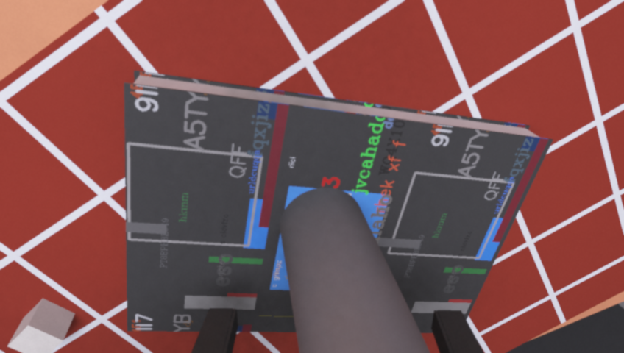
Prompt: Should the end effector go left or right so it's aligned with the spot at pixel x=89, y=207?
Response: left

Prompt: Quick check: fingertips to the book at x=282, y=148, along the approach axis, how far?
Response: 2.8 centimeters

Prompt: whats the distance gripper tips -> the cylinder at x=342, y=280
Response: 4.5 centimeters

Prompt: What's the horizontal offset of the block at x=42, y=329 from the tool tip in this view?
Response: 13.5 centimeters to the left

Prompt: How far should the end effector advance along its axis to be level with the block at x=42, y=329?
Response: 1.9 centimeters

